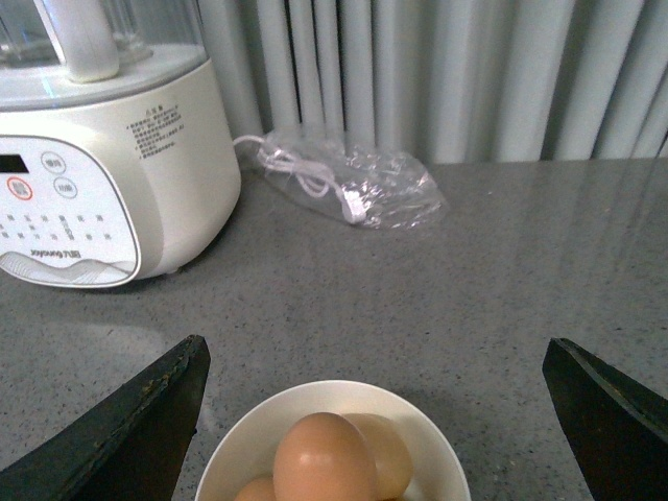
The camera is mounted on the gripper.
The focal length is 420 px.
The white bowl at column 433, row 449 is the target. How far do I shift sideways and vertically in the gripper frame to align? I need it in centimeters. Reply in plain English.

The in-plane displacement from the gripper axis to the white bowl at column 433, row 449 amounts to 3.8cm to the right and 10.5cm down.

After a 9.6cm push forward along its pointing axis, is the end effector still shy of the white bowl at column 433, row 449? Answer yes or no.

no

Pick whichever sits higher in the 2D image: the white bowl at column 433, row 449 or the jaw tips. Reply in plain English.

In the 2D image, the jaw tips appear higher than the white bowl at column 433, row 449.

